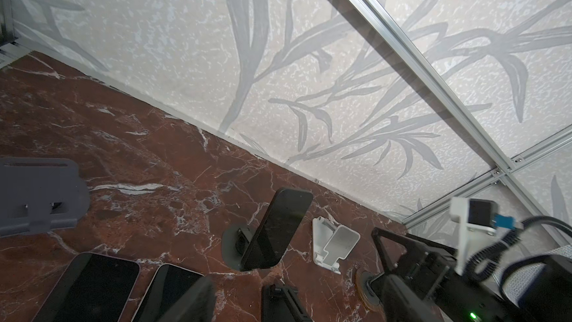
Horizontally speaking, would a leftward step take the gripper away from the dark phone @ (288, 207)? No
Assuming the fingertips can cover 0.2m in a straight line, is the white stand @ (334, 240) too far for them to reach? Yes
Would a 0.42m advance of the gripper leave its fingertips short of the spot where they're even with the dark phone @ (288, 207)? No
